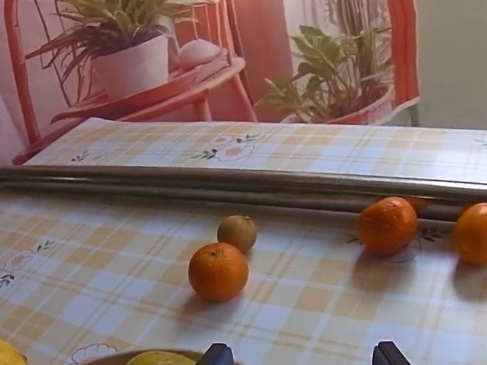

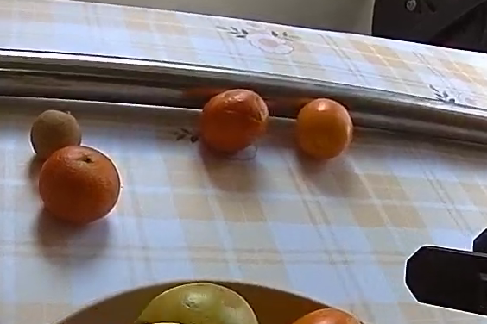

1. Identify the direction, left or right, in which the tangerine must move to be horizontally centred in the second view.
Right
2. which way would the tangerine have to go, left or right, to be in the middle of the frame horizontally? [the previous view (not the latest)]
Left
